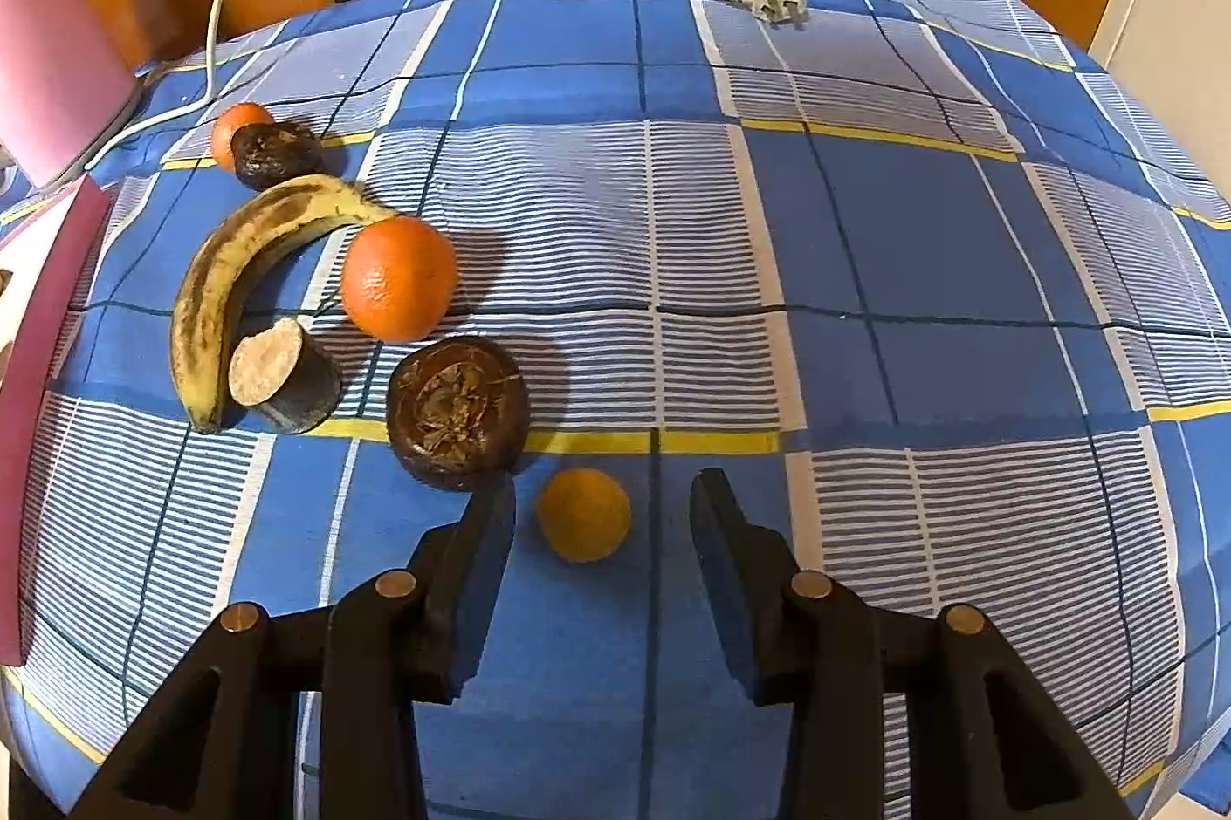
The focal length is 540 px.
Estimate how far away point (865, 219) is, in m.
0.20
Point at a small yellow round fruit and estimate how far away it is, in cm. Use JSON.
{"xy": [585, 513], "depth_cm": 12.6}
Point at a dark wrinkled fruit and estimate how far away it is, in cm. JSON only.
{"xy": [278, 155], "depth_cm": 20.5}
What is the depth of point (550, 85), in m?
0.25
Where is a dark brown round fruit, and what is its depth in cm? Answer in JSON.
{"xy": [458, 411], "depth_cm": 13.7}
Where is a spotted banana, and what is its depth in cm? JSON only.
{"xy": [238, 271], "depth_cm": 17.6}
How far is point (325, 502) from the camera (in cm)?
14.4
